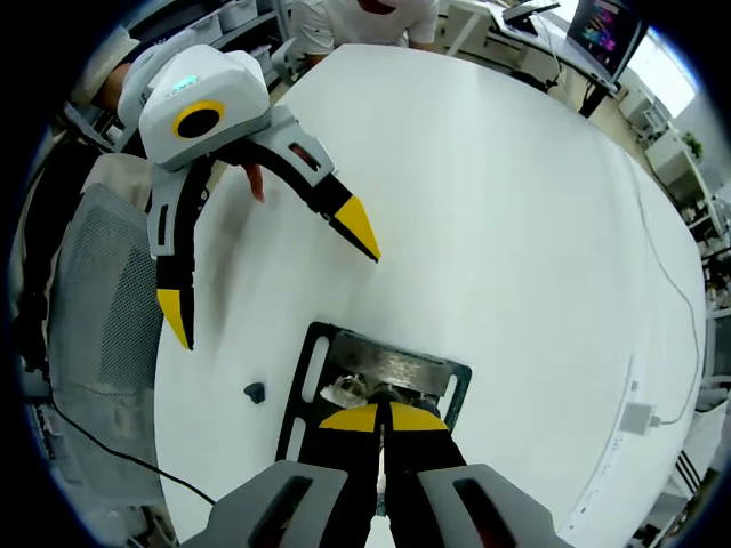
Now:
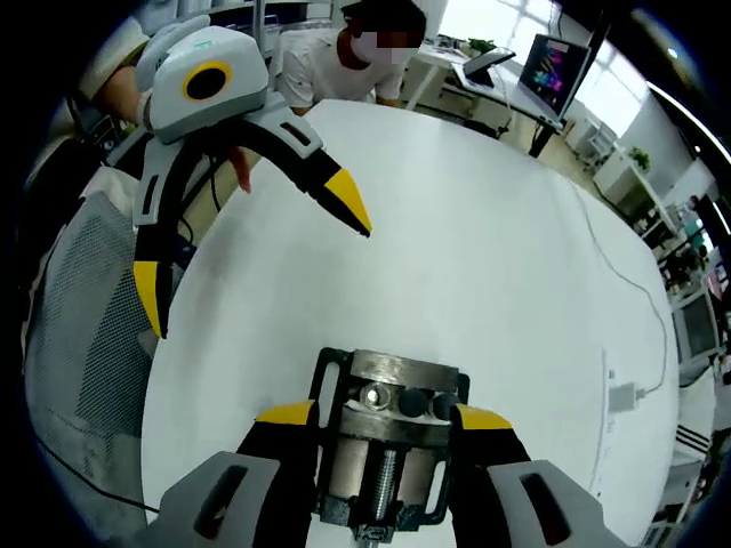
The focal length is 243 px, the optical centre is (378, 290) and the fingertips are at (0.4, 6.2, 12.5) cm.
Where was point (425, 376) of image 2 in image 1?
[409, 374]
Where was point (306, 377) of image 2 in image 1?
[296, 348]
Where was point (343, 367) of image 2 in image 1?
[331, 344]
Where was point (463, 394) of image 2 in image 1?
[461, 388]
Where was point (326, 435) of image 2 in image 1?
[309, 410]
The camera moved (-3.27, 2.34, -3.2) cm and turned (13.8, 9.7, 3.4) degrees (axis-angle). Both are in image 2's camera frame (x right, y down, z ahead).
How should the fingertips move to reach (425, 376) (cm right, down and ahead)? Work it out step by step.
In image 1: (409, 374)
Lens distortion: small
With the camera's turn undone = (409, 374) rotated by (-13.8, -9.7, -3.4) degrees = (376, 445)
Parallax in y = 445 − 376 = 69 px
Pixels from centre = 445 − 290 = 155 px
Depth = (focal length × move down − pixels from centre × move ahead) ÷ parallax = (243 × 2.34 − 155 × (-3.2)) ÷ 69 = (568.62 − (-496)) ÷ 69 = 1064.62 ÷ 69 = 15.4 cm
Right of the camera ≈ 3.2 cm
Down from the camera ≈ 5.8 cm
Offset = (right, down, depth) − fingertips = (3.2, 5.8, 15.4) − (0.4, 6.2, 12.5) = (2.8, -0.4, 2.9) cm
If I closed now, would that point be between the fingertips? no
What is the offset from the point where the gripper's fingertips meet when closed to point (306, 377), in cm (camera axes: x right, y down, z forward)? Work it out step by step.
In image 1: (296, 348)
Lens distortion: small
With the camera's turn undone = (296, 348) rotated by (-13.8, -9.7, -3.4) degrees = (242, 430)
Parallax in x = 242 − 306 = -64 px
Pixels from centre = 242 − 378 = -136 px
Depth = (focal length × move right − pixels from centre × move ahead) ÷ parallax = (243 × (-3.27) − (-136) × (-3.2)) ÷ (-64) = (-794.61 − 435.2) ÷ (-64) = -1229.81 ÷ (-64) = 19.2 cm
Right of the camera ≈ -6.1 cm
Down from the camera ≈ 7.4 cm
Offset = (right, down, depth) − fingertips = (-6.1, 7.4, 19.2) − (0.4, 6.2, 12.5) = (-6.5, 1.2, 6.7) cm
If I closed now, would that point be between the fingertips? no
